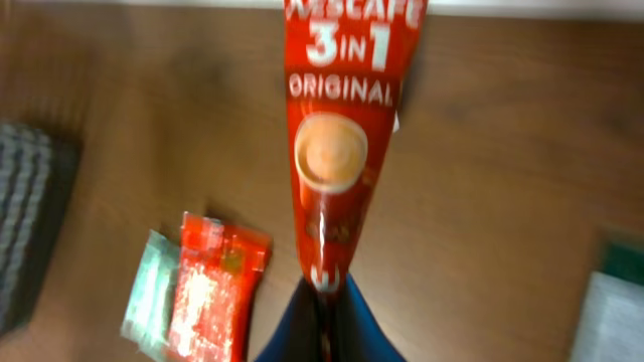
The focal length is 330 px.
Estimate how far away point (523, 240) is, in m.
0.294
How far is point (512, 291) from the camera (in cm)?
29.2
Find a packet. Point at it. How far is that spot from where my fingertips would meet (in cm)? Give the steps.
Where the fingertips would meet: pixel (318, 299), depth ≈ 9.5 cm
Packet: pixel (224, 249), depth ≈ 38.2 cm
Ahead = object depth - fingertip depth = 38.2 - 9.5 = 28.7 cm
Right of the fingertips ≈ -11.0 cm
Down from the fingertips ≈ 4.8 cm
Total distance = sqrt(ahead^2 + right^2 + down^2) = sqrt(28.7^2 + (-11.0)^2 + 4.8^2) = 31.1 cm
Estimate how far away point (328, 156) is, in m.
0.069
